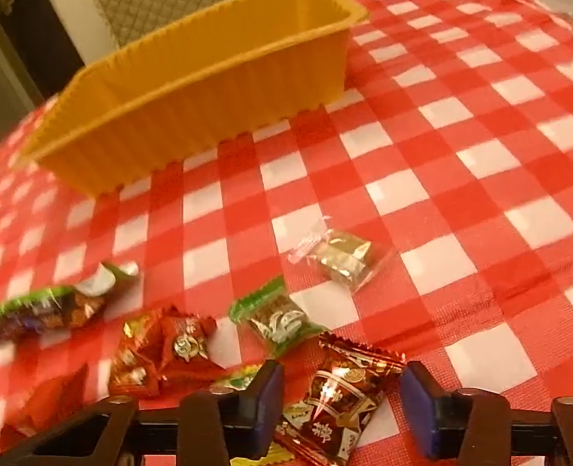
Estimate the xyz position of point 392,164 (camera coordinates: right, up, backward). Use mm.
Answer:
(60, 40, -259)

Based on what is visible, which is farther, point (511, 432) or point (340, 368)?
point (340, 368)

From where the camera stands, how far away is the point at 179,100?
0.965 feet

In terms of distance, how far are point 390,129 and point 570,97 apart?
12.4cm

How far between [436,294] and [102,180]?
26.5cm

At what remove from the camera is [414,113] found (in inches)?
11.32

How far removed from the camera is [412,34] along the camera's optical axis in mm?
376

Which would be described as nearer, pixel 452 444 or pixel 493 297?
pixel 452 444

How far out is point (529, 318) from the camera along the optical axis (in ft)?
0.54

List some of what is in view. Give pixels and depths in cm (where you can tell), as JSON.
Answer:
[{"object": "green-ended packet", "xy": [41, 310], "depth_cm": 24.1}, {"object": "orange tray", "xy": [195, 106], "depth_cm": 30.3}, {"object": "clear-wrapped candy", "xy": [343, 254]}, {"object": "brown foil candy", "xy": [343, 402], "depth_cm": 15.6}, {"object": "green candy", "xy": [278, 316], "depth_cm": 19.3}]

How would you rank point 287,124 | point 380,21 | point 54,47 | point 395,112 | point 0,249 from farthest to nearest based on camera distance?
1. point 54,47
2. point 380,21
3. point 0,249
4. point 287,124
5. point 395,112

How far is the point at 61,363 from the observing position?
9.48 inches

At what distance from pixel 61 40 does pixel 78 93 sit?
2958 millimetres

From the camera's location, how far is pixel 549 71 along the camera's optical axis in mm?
276

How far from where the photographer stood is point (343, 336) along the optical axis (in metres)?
0.19

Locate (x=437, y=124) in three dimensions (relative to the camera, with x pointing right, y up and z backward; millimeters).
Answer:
(93, 69, -272)

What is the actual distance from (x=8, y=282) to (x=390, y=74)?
0.34m

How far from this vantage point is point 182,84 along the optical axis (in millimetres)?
277
